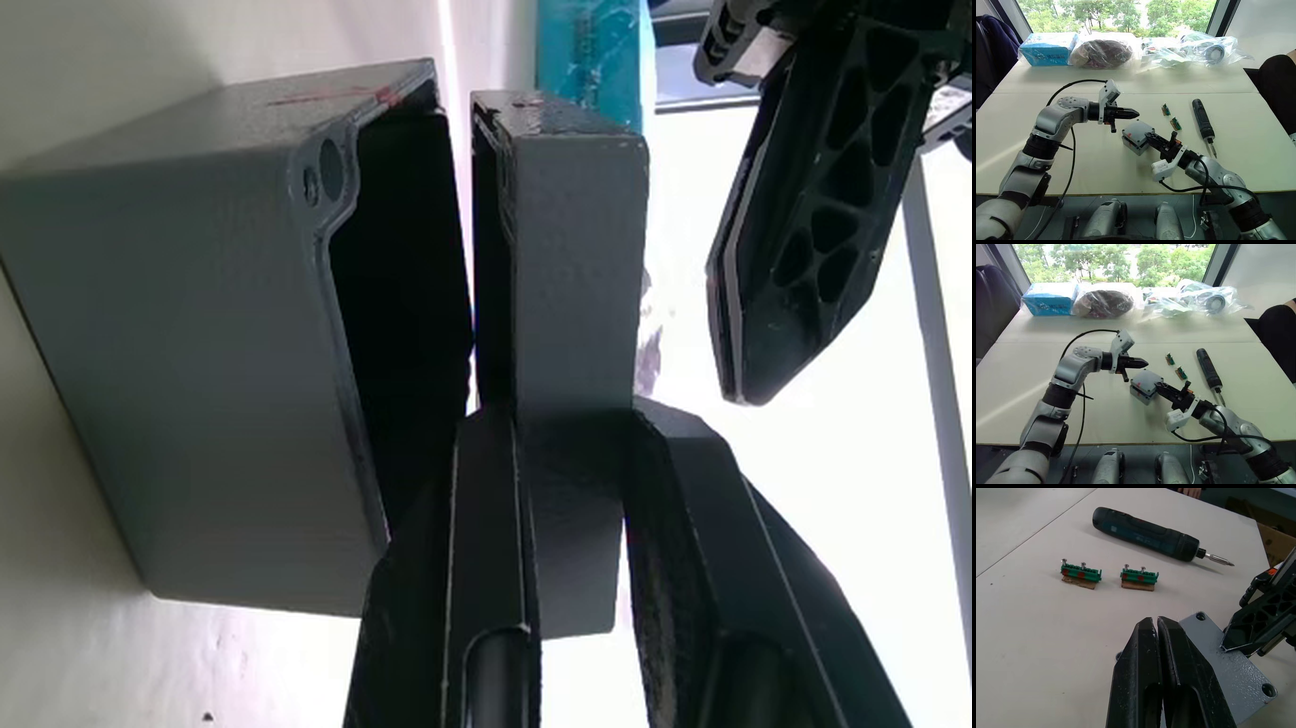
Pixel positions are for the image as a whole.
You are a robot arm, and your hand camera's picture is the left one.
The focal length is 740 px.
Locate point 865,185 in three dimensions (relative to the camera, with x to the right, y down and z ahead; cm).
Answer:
(6.9, -3.3, 13.8)

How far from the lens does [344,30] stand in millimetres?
221

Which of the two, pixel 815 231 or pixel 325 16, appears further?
pixel 325 16

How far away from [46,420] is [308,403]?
0.035 metres

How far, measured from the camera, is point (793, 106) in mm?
142

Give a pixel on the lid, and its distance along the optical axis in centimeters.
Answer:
(570, 284), 8.6 centimeters

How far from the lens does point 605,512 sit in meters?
0.099

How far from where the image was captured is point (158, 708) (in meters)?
0.115

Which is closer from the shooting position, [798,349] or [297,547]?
[297,547]

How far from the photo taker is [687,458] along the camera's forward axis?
0.259ft

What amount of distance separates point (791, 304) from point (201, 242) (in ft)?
0.347

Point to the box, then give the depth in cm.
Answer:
[204, 351], 9.1 cm

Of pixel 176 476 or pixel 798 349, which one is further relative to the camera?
pixel 798 349

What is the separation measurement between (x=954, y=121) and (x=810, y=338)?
64 mm

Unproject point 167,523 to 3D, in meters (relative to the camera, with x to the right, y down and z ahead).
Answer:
(-0.047, 0.023, 0.105)

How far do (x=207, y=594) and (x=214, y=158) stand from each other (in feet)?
0.222

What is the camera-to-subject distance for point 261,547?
0.346ft

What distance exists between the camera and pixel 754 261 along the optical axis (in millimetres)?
139

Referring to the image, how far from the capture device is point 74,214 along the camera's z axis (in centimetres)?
8.5
